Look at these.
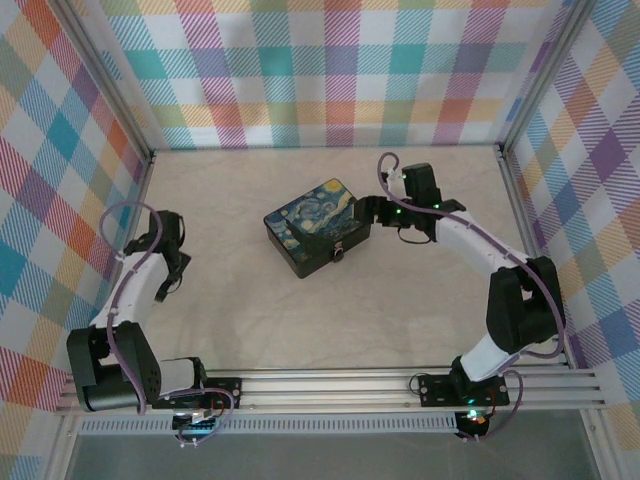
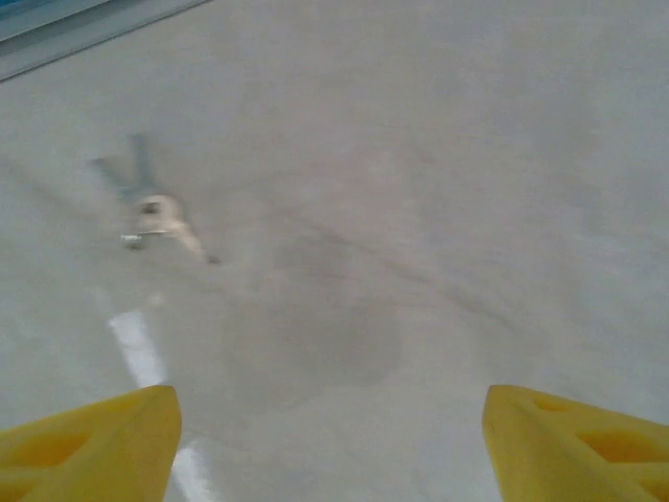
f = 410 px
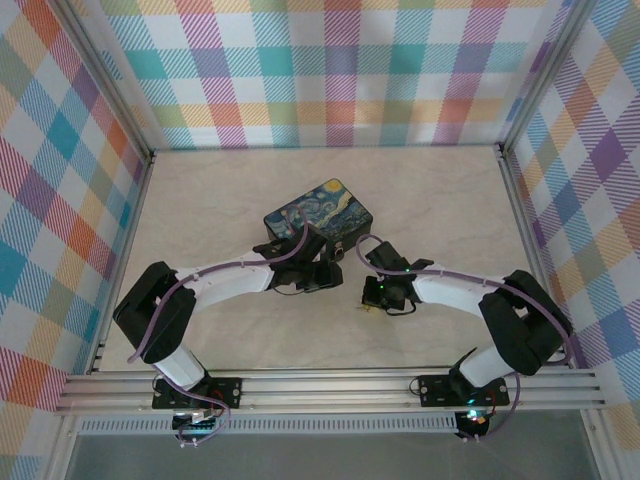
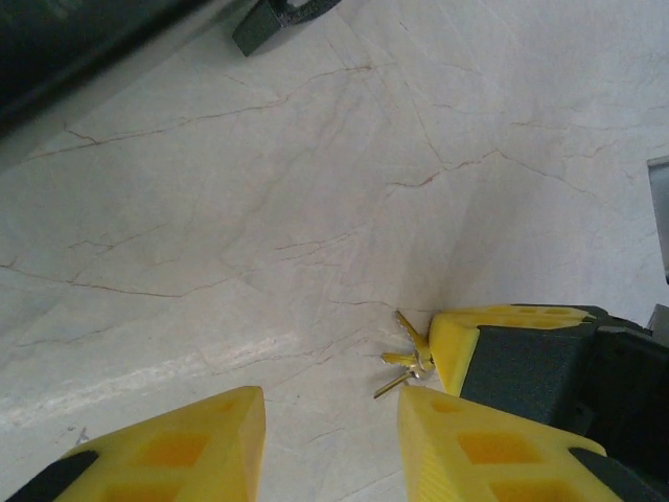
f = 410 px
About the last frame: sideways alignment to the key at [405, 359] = 3.5 centimeters to the right.
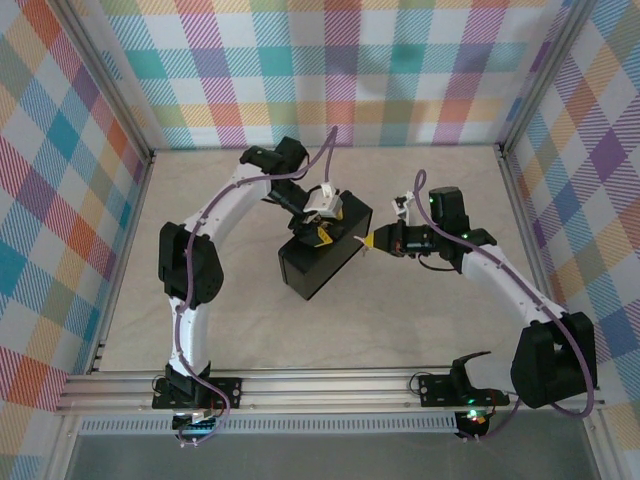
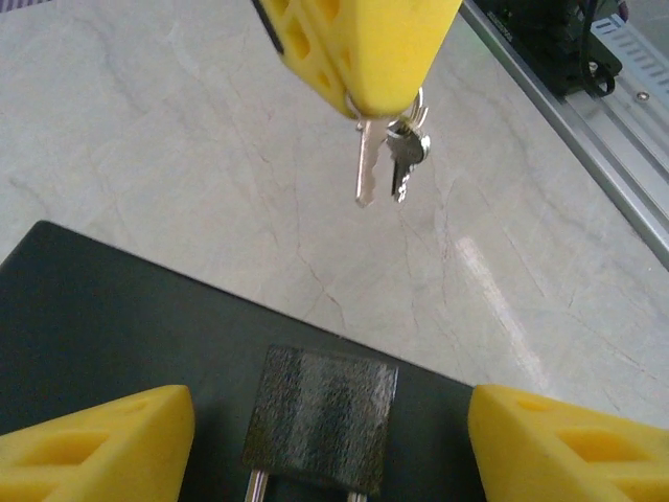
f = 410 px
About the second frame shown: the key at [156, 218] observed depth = 17.9 centimeters.
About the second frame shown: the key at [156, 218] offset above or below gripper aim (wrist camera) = 0.7 centimeters up.
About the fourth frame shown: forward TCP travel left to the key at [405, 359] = 8.1 centimeters.
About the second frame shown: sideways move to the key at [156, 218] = 7.6 centimeters to the left.
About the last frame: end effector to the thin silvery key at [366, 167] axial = 3.8 centimeters.
